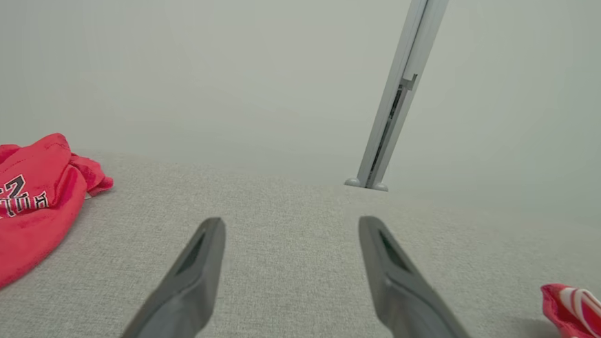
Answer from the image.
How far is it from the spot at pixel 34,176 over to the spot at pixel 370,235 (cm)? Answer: 34 cm.
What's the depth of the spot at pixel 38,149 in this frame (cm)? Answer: 33 cm.
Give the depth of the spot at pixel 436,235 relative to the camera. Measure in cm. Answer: 39 cm.
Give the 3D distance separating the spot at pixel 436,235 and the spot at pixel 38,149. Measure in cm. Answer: 43 cm.
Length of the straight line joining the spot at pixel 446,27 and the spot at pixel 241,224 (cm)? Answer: 63 cm.
